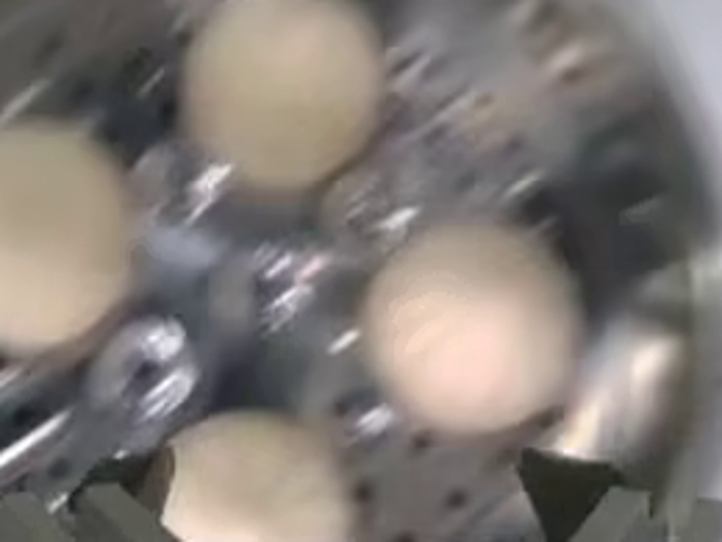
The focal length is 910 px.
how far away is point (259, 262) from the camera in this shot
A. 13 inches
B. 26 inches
A.
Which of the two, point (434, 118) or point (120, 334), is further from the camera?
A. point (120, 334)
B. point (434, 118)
B.
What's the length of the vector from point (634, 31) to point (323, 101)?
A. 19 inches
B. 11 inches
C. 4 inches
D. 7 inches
C.
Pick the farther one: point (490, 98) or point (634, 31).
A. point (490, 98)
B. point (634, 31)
A.
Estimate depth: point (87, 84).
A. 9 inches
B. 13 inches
B.
